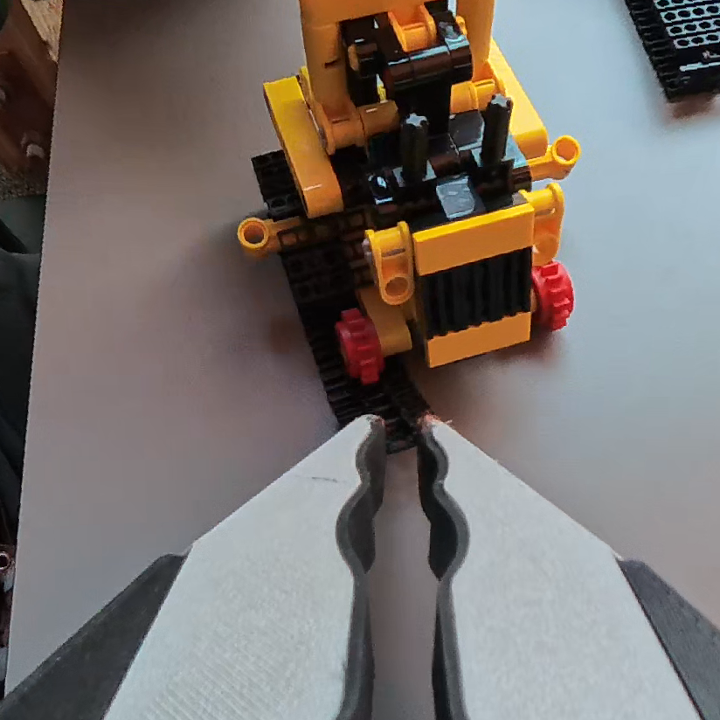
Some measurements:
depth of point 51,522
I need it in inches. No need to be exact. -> 7 in
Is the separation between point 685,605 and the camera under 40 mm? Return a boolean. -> false
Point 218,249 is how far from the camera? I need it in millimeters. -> 209 mm
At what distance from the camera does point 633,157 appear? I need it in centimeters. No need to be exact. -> 21 cm
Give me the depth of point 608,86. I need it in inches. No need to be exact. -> 9 in
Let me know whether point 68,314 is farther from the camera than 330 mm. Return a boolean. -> false
